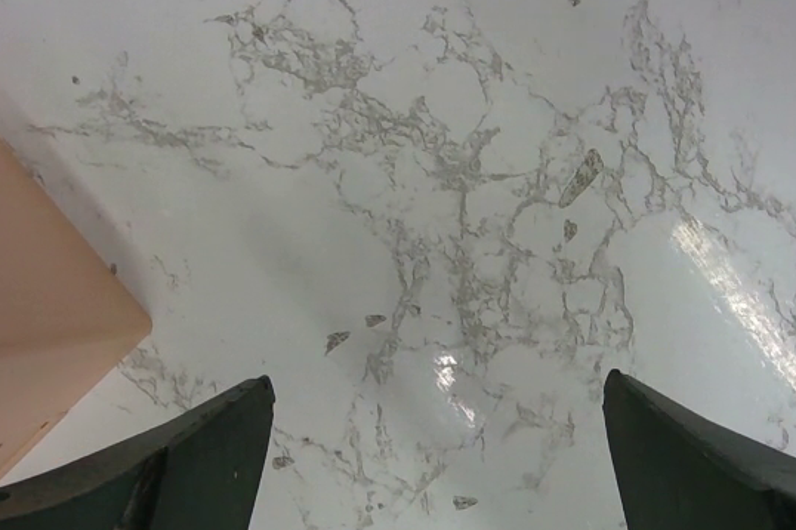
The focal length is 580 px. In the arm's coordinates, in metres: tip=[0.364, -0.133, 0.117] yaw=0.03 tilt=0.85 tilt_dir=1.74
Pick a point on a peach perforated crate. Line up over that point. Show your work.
Peach perforated crate: pixel (51, 321)
Where the gripper would land: (476, 351)
Offset right in the picture ≈ -0.152 m
Offset up in the picture ≈ 0.016 m
Picture right, in the arm's axes = (cos(yaw), sin(yaw)) = (cos(0.03), sin(0.03)) = (1.000, 0.030)
Picture up, in the arm's axes = (-sin(yaw), cos(yaw)) = (-0.030, 1.000)
Move = offset right × picture right + offset up × picture up = -0.152 × (1.000, 0.030) + 0.016 × (-0.030, 1.000) = (-0.152, 0.011) m
New position = tip + move = (0.364, -0.133) + (-0.152, 0.011) = (0.212, -0.122) m
Distance to move = √((-0.152)² + 0.011²) = 0.152 m
Lined up already (within 0.02 m)? 0.152 ≥ 0.02, so no
